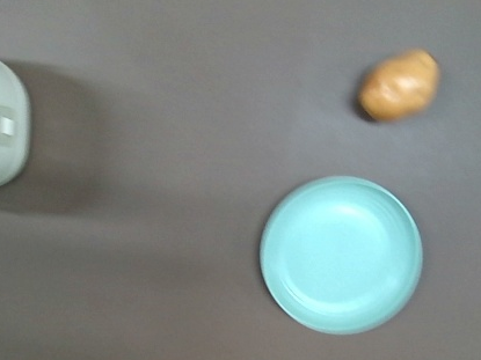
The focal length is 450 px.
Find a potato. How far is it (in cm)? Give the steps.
Position in the image: (399, 89)
Edge pixels: (360, 104), (438, 70)
Apparent span = √((438 - 360)² + (104 - 70)²) = 85 px
Actual span ≈ 9.0 cm
Depth = focal length · actual span / apparent span = 450 · 9.0 / 85 = 47.6 cm
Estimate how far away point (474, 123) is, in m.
0.537
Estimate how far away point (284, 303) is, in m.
0.571
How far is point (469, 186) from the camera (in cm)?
55.1
